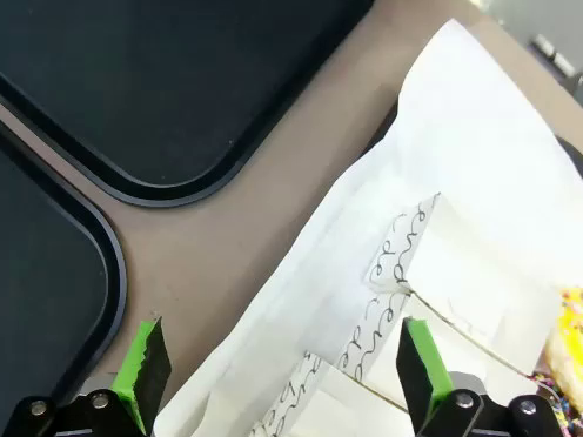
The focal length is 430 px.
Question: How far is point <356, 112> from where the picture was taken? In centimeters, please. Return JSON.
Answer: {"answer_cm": 26.4}

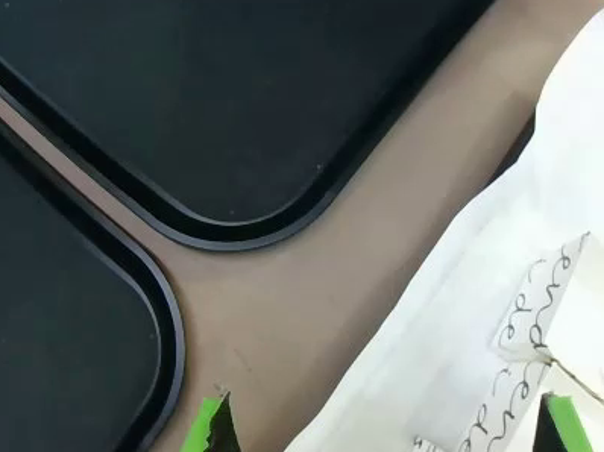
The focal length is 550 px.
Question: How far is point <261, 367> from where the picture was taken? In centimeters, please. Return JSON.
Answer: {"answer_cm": 24.2}

